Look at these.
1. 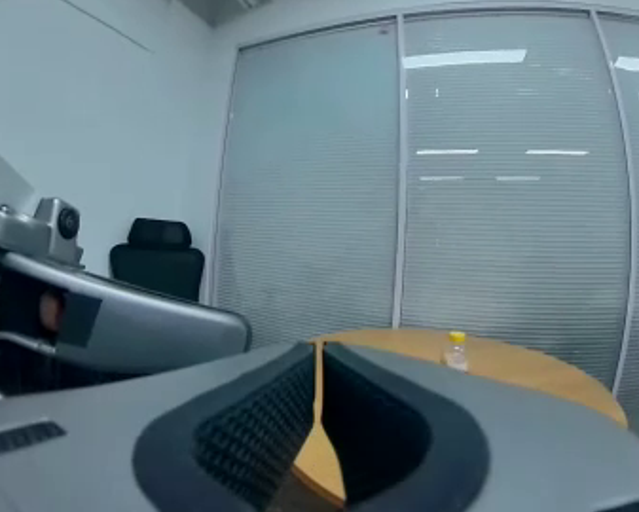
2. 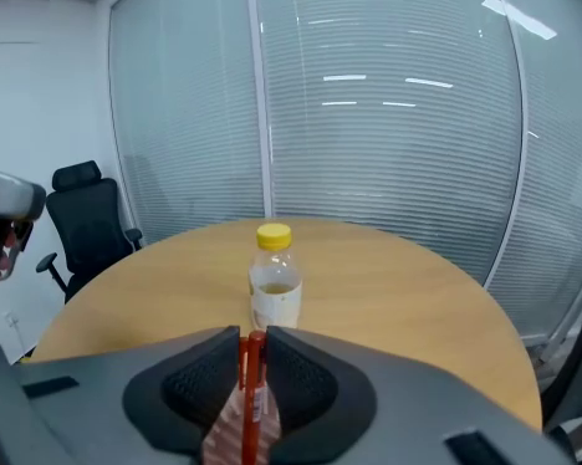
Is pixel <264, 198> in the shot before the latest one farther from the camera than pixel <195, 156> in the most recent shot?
Yes.
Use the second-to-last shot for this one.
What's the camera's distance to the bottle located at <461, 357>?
0.71 metres.
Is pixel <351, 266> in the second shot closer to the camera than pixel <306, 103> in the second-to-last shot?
Yes.
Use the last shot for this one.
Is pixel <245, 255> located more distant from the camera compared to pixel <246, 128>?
No.
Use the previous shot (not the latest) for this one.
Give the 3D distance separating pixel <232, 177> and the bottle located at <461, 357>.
1.53 metres.
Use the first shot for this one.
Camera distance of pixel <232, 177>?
1.69 metres.
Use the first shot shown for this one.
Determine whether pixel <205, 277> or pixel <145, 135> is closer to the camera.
Pixel <145, 135>.
